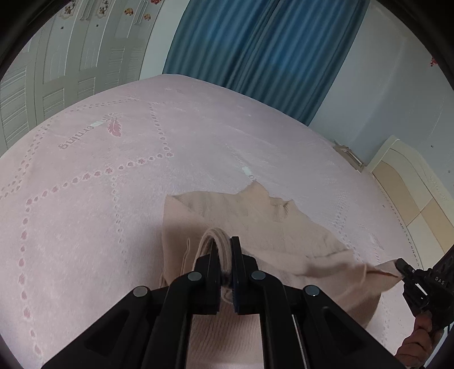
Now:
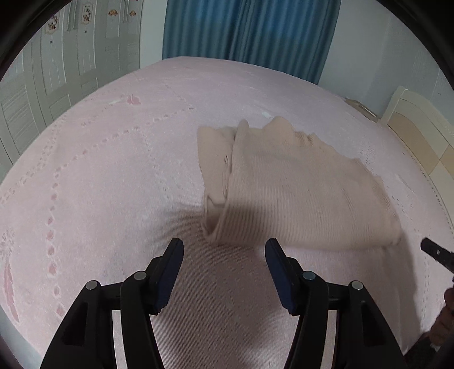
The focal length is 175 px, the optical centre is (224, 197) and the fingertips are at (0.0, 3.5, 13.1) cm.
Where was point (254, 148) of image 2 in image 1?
[223, 222]
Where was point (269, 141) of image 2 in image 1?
[240, 212]
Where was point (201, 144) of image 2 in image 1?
[167, 216]
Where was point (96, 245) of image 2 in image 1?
[63, 304]
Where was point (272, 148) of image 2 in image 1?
[242, 221]
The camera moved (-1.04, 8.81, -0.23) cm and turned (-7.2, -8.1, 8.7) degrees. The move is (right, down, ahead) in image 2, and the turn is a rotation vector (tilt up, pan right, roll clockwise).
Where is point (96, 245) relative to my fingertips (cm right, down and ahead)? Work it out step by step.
In image 1: (63, 304)
Lens distortion: too large to triangulate
Estimated depth ≈ 15.8 cm
Right of the camera ≈ -14.9 cm
Down from the camera ≈ 5.6 cm
From the fingertips = (right, down, depth) - fingertips = (-14.9, 5.6, 15.8) - (0.0, 3.5, 13.1) = (-14.9, 2.1, 2.7) cm
If I closed now, would that point be between the fingertips? no
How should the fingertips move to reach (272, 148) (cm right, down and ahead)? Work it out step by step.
In image 1: (242, 221)
Lens distortion: too large to triangulate
Estimated depth ≈ 31.0 cm
Right of the camera ≈ 9.1 cm
Down from the camera ≈ -9.3 cm
From the fingertips = (right, down, depth) - fingertips = (9.1, -9.3, 31.0) - (0.0, 3.5, 13.1) = (9.1, -12.8, 17.9) cm
If I closed now, would that point be between the fingertips? no
